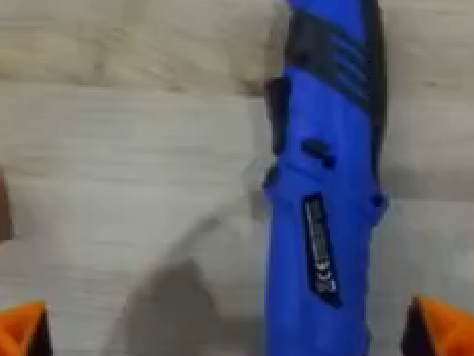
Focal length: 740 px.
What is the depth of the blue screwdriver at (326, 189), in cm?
33.2
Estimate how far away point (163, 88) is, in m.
0.366
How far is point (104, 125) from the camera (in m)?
0.367
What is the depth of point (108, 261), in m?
0.370
